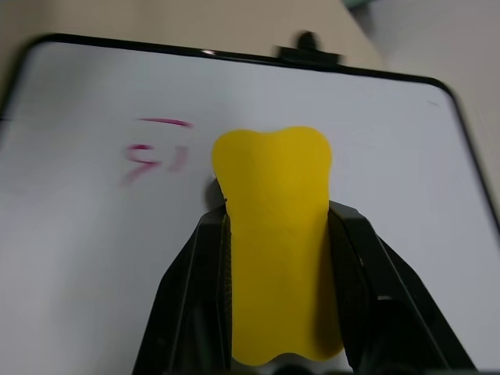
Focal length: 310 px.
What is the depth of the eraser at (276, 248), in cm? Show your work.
Actual size ≈ 6.5 cm
Endpoints: (270, 132), (283, 352)
Apparent size = sqrt((283 - 270)^2 + (352 - 132)^2) = 220 px
Distance = focal length * actual size / apparent size = 310 * 6.5 / 220 = 9.2 cm
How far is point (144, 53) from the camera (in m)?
0.123
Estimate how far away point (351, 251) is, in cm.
7.1
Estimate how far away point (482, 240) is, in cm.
11.6
